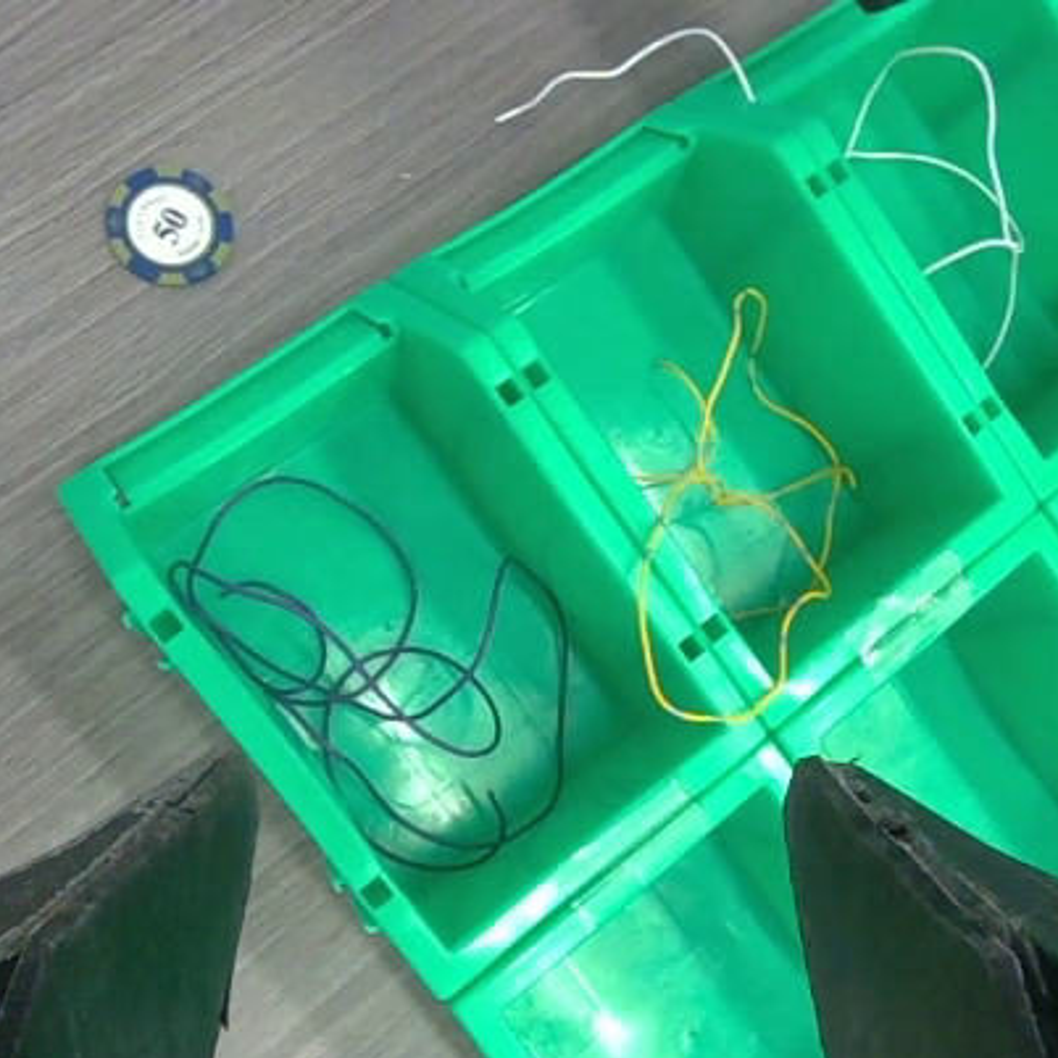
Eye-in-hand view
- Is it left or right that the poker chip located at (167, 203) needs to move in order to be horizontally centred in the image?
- right
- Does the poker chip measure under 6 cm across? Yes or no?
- yes
